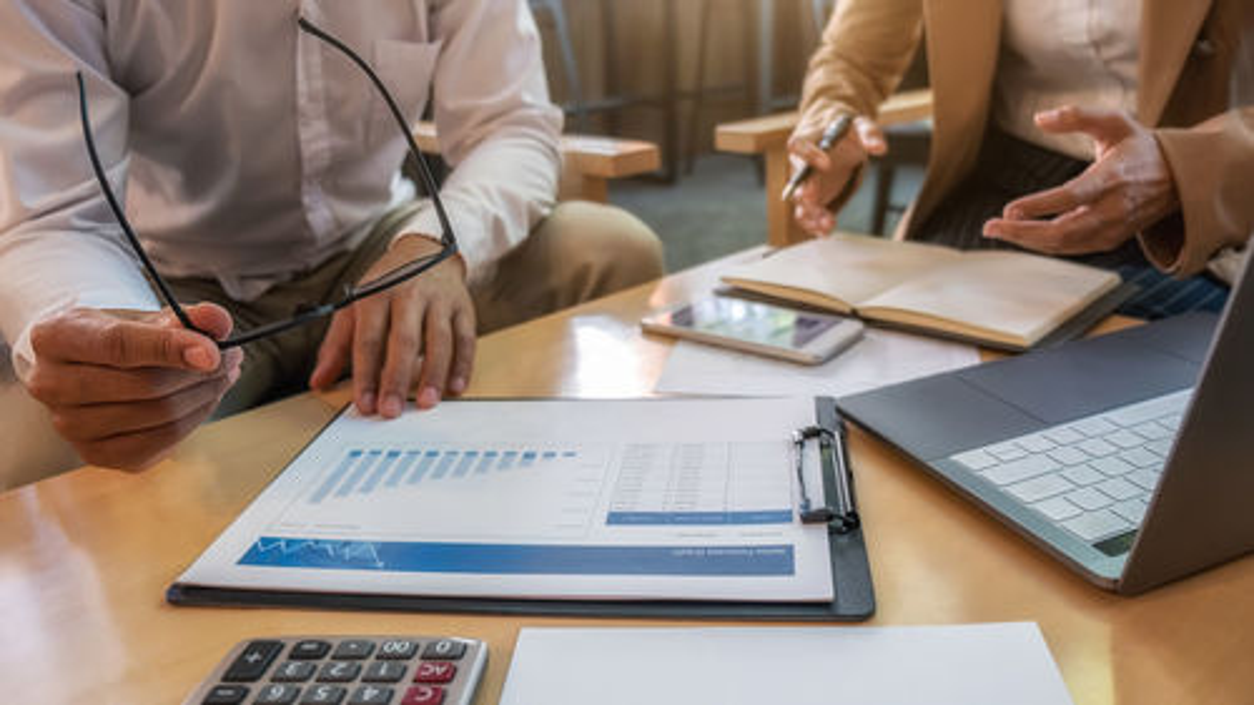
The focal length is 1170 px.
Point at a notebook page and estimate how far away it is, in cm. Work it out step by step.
Location: (996, 294)
Opposite edges: (861, 307), (1117, 284)
Size in the image = sqrt((1117 - 861)^2 + (307 - 284)^2) = 257 px
True size: about 15.8 cm
Depth = focal length * true size / size in the image = 1170 * 15.8 / 257 = 71.9 cm
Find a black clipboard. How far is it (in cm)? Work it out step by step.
Location: (843, 578)
Opposite edges: (171, 603), (864, 548)
Size in the image = sqrt((864 - 171)^2 + (603 - 548)^2) = 695 px
True size: about 27.3 cm
Depth = focal length * true size / size in the image = 1170 * 27.3 / 695 = 46.0 cm
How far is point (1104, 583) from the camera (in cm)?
44.4
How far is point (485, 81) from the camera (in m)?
0.94
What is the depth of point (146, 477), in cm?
57.7
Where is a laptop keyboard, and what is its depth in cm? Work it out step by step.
Location: (1087, 467)
Opposite edges: (951, 460), (1169, 450)
Size in the image = sqrt((1169 - 951)^2 + (460 - 450)^2) = 218 px
True size: about 9.5 cm
Depth = focal length * true size / size in the image = 1170 * 9.5 / 218 = 51.0 cm
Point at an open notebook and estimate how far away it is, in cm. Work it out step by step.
Location: (939, 289)
Opposite edges: (733, 269), (1124, 299)
Size in the image = sqrt((1124 - 733)^2 + (299 - 269)^2) = 392 px
True size: about 24.9 cm
Depth = focal length * true size / size in the image = 1170 * 24.9 / 392 = 74.3 cm
